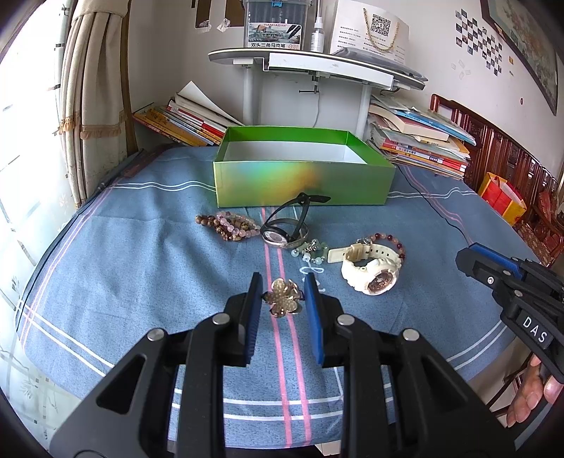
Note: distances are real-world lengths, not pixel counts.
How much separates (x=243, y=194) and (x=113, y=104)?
0.356m

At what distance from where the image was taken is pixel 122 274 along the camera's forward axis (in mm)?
199

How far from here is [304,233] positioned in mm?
275

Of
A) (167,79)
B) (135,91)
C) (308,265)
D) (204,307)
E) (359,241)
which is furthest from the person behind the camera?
(167,79)

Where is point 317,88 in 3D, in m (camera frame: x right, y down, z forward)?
(0.110, -0.411, 0.566)

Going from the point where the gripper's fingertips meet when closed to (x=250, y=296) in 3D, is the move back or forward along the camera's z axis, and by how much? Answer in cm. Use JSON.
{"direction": "back", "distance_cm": 3.4}

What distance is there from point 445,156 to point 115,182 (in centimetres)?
83.9

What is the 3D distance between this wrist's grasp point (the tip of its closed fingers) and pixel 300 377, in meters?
0.088

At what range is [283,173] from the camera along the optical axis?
0.943 feet

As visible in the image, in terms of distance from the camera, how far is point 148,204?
0.308 meters

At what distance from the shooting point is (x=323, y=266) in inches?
9.30

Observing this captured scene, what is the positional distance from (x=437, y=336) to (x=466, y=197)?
451 millimetres

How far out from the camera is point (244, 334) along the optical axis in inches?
2.81

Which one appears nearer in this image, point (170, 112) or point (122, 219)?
point (122, 219)

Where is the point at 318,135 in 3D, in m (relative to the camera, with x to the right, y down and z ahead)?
(0.083, -0.200, 0.457)

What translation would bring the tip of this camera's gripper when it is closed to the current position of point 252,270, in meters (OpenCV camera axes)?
(-0.031, 0.015, 0.094)

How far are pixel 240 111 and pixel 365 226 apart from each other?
0.522 meters

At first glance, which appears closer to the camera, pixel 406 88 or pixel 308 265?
pixel 308 265

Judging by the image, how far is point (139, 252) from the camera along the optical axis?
229mm

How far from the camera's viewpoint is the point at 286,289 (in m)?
0.120

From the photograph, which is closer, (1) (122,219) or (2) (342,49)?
(1) (122,219)

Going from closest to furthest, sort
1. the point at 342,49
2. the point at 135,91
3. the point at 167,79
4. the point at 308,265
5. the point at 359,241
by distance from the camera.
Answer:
the point at 308,265 < the point at 359,241 < the point at 342,49 < the point at 135,91 < the point at 167,79

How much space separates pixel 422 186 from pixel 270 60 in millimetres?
425

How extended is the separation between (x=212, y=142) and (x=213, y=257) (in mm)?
377

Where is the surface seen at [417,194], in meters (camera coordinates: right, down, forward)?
(0.292, -0.063, 0.397)

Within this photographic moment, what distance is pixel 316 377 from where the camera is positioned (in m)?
0.139

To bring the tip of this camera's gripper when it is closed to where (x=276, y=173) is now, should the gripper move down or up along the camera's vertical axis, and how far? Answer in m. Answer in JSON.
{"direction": "up", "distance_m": 0.101}
